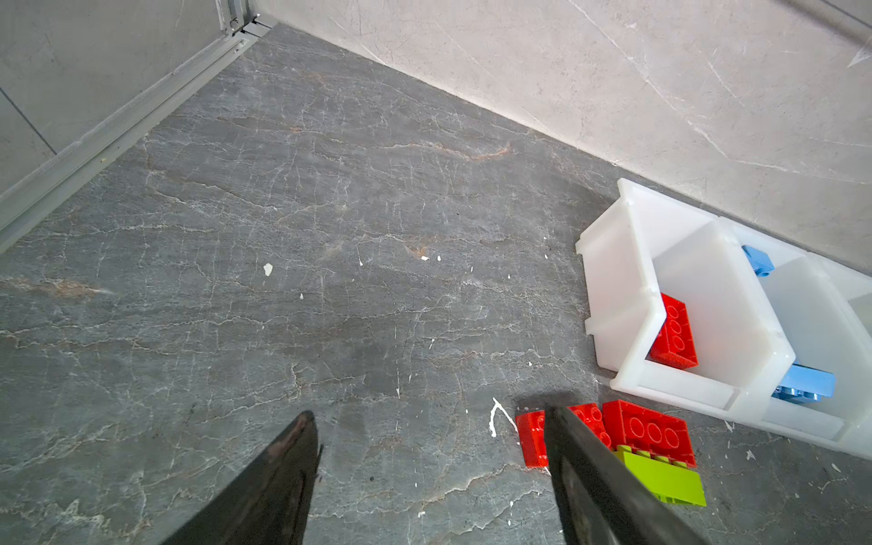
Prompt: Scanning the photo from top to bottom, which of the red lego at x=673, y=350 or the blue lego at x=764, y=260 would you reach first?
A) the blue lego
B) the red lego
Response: A) the blue lego

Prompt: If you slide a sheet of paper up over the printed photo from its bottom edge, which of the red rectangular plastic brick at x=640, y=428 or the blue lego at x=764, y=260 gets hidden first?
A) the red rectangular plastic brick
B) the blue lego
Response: A) the red rectangular plastic brick

